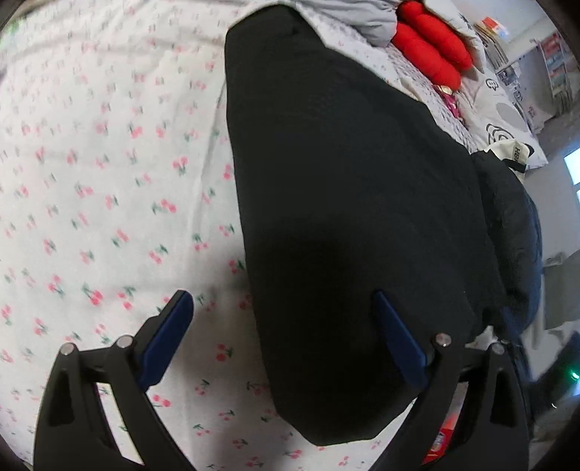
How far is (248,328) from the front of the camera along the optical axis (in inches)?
5.70

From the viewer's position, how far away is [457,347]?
59 mm

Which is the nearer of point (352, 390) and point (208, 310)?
point (352, 390)

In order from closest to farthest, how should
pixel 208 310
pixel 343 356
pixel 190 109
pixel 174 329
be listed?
pixel 174 329 < pixel 343 356 < pixel 208 310 < pixel 190 109

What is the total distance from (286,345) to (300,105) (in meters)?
0.172

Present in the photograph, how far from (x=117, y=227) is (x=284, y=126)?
139 millimetres

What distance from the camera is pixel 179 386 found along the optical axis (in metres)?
0.113

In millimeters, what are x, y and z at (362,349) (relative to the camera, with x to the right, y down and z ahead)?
(39, 62, 109)

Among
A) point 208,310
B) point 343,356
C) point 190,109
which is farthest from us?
point 190,109

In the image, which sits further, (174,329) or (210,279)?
(210,279)

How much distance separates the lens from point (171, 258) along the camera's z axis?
134 millimetres

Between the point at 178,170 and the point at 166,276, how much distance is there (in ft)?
0.261

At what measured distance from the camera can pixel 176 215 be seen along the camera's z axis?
0.143m

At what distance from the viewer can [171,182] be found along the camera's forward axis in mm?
148

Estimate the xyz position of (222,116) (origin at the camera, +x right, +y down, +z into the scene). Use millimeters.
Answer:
(-61, -108, 183)

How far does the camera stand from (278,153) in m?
0.152

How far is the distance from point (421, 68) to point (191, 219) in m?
0.858

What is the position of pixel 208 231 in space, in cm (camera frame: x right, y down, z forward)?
(-5.6, -0.2, 15.1)

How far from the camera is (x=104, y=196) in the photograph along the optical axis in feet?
0.398

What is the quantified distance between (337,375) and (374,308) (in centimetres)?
4.2

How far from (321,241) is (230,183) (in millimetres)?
86

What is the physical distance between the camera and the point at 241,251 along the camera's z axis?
0.517ft
